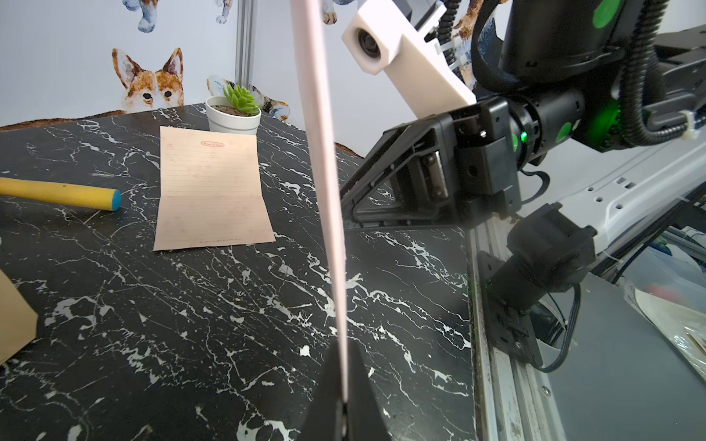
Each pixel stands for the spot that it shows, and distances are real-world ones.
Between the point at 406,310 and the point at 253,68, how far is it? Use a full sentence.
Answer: The direct distance between the point at 253,68 and the point at 406,310 works out to 75.1 centimetres.
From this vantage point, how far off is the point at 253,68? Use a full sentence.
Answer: The z-distance from the camera to the point at 253,68 is 73.2 centimetres.
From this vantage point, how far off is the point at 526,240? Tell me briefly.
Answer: The point at 526,240 is at a depth of 33.4 centimetres.
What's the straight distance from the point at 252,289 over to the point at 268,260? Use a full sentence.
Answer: A straight line from the point at 252,289 to the point at 268,260 would be 4.5 centimetres long.
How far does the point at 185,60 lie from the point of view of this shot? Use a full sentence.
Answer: The distance from the camera to the point at 185,60 is 57.5 centimetres.
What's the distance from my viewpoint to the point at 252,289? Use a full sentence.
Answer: The photo places the point at 252,289 at a depth of 28.3 centimetres.
